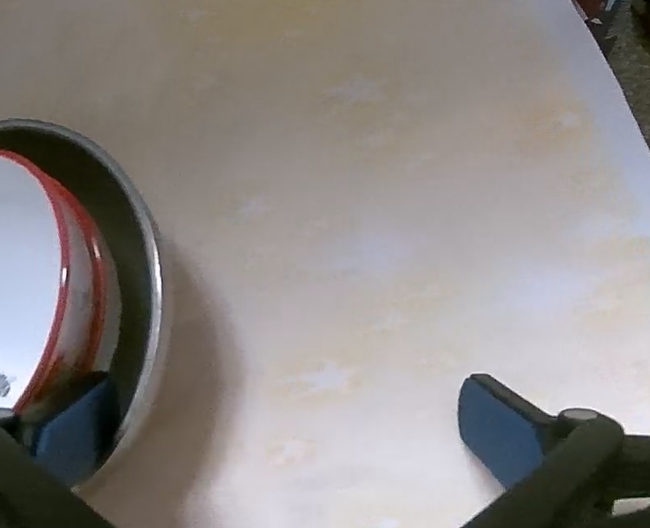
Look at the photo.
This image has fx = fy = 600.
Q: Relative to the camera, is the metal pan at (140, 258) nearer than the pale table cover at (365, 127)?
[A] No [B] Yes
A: [B]
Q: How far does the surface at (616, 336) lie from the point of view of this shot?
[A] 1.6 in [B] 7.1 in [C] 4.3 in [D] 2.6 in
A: [B]
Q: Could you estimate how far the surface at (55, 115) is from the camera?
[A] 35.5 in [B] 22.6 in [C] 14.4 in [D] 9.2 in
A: [D]
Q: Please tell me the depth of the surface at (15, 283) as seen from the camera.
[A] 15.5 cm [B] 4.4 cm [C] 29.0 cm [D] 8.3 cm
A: [A]
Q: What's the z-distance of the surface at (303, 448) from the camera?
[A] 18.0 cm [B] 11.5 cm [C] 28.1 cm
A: [A]
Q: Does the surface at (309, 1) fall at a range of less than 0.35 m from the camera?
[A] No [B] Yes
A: [B]
